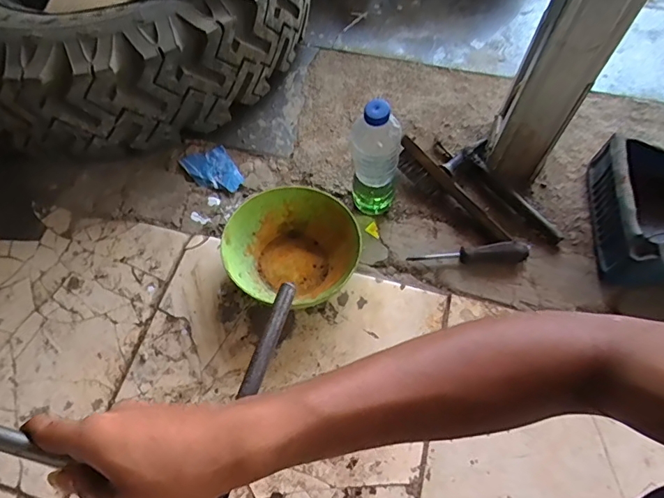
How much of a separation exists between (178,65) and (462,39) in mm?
624

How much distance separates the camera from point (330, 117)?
862 millimetres

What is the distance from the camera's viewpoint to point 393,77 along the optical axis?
91.0cm

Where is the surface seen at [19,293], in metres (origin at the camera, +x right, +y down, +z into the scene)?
(-0.479, 0.069, 0.662)

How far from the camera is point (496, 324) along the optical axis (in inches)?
12.47

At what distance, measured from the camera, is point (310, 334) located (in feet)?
2.124

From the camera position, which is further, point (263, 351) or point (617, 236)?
point (617, 236)

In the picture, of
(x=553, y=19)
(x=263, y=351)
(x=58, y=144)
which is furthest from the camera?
(x=58, y=144)

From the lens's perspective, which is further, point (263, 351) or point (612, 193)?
point (612, 193)

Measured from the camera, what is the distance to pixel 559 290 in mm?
678

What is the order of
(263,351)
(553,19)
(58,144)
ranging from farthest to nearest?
(58,144) > (553,19) > (263,351)

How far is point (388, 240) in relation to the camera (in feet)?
2.411

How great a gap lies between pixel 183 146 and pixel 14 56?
279 mm

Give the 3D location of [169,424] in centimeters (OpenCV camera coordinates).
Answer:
(-9.5, 10.2, 25.9)

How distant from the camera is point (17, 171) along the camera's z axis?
772mm

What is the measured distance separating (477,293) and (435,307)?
6.5 cm

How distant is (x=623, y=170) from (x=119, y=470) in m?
0.712

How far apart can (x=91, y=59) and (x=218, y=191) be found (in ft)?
0.880

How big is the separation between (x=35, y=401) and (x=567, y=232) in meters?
0.803

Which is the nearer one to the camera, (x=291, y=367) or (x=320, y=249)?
(x=291, y=367)

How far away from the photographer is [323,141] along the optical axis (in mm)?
829

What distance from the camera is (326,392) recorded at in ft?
0.895

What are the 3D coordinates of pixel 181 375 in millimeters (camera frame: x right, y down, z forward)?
(-207, 174, 613)
